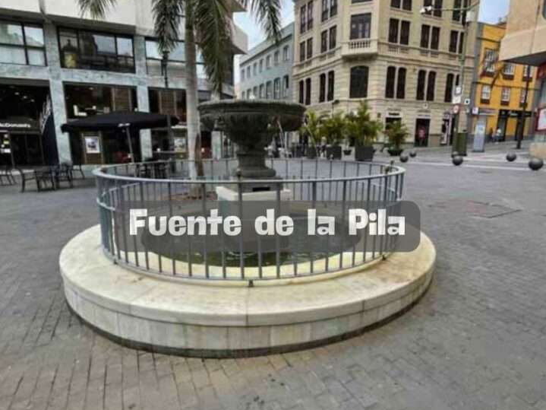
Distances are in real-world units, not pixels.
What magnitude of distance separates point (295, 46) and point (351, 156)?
21.3 meters

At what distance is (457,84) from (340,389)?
40799 millimetres

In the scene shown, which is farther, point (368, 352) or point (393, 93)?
point (393, 93)

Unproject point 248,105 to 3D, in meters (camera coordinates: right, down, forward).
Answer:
(-0.37, -1.51, 5.05)

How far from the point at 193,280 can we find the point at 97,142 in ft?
62.5

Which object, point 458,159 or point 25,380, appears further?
point 458,159

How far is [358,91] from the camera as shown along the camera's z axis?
3353 centimetres

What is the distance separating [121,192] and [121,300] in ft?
4.36

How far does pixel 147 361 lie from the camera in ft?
8.91

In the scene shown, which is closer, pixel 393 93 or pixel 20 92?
pixel 20 92

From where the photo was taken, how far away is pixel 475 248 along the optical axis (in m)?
5.24

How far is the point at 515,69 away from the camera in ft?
131

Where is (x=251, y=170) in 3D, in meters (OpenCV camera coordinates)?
(-0.37, -0.61, 5.81)

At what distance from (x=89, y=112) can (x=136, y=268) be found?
18.9m

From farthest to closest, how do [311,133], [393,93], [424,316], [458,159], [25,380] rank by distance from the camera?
1. [393,93]
2. [311,133]
3. [458,159]
4. [424,316]
5. [25,380]

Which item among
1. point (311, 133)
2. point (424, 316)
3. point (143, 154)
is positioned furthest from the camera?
point (311, 133)

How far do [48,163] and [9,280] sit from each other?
58.1ft

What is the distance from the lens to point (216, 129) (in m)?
5.78

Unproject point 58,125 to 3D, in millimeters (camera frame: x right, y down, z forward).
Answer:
(-11690, -4334, 17966)

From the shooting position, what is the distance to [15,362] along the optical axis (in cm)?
270

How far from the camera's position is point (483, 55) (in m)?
37.4

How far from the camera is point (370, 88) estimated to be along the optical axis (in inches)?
1285

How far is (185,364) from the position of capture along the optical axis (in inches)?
105
